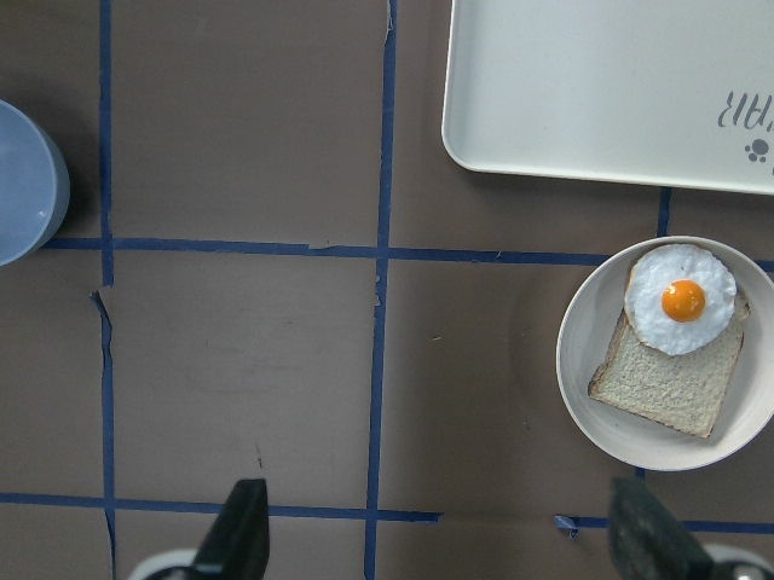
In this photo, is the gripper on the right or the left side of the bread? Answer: left
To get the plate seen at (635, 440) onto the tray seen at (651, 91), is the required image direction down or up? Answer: up
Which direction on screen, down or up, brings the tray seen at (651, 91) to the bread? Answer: down
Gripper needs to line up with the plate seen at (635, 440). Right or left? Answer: right
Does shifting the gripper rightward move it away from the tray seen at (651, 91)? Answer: no
